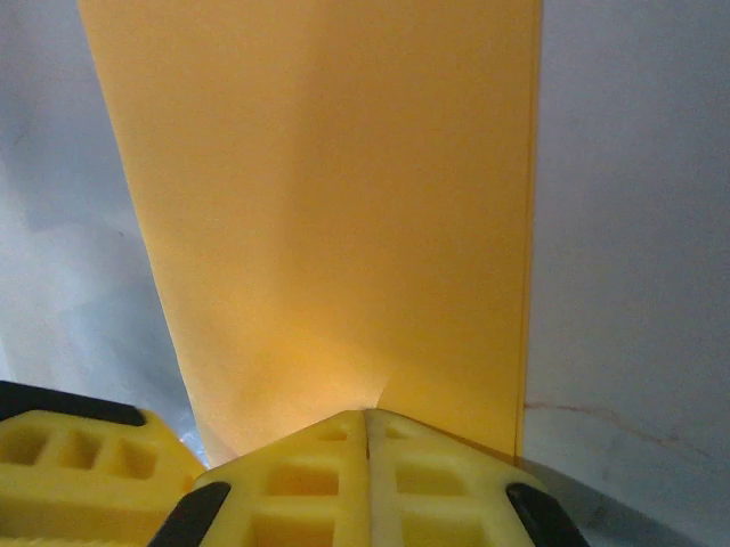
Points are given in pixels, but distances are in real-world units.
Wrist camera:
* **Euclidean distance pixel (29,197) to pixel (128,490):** 13.2 centimeters
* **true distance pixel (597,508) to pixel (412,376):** 3.5 centimeters
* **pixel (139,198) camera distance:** 11.7 centimeters
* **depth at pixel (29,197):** 17.3 centimeters
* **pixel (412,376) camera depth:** 8.0 centimeters
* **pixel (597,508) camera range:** 6.8 centimeters
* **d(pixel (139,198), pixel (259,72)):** 6.0 centimeters
